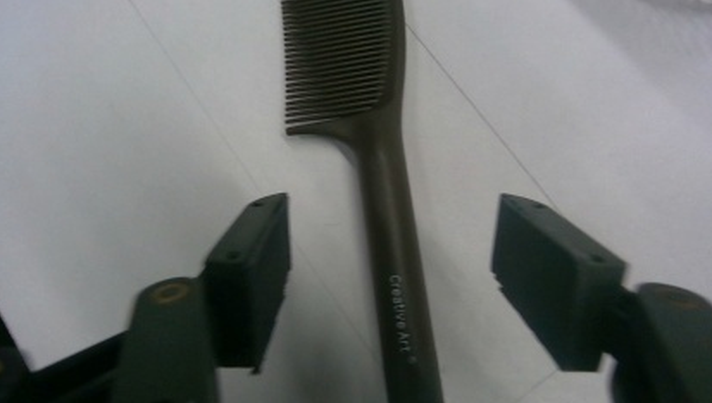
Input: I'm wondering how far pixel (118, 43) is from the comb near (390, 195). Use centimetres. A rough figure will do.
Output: 14
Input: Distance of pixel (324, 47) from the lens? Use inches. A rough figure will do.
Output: 6
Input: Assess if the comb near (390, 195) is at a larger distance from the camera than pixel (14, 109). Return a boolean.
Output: False
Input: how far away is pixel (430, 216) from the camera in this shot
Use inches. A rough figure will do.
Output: 6
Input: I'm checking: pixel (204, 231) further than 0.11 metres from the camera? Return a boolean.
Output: True
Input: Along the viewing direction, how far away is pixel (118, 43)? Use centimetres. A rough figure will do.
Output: 16
